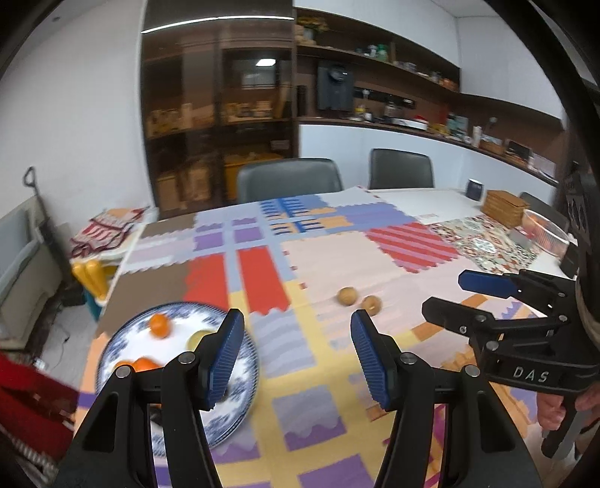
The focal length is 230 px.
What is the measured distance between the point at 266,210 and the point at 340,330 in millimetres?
421

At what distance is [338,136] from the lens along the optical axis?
113.4 centimetres

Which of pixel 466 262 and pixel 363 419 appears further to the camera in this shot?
pixel 466 262

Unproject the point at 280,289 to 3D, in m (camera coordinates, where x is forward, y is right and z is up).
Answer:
(0.349, -0.026, -0.052)

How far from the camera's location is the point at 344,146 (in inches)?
46.36

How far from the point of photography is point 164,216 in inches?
46.07

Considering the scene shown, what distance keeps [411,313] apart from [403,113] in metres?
1.793

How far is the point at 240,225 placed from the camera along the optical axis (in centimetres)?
54.0

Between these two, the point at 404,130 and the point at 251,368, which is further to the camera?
the point at 404,130

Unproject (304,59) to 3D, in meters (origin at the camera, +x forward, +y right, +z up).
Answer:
(1.159, 0.050, 1.338)

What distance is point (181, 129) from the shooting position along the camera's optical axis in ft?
3.267

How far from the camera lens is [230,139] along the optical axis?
1135 millimetres

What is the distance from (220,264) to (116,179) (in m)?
1.421

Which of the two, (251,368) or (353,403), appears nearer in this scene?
(353,403)

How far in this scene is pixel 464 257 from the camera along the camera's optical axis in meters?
0.419

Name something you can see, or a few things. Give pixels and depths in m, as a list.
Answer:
- patterned tablecloth (293, 263): 0.407 m
- plate (113, 345): 0.220 m

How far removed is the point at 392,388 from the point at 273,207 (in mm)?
609

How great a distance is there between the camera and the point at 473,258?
1.378ft
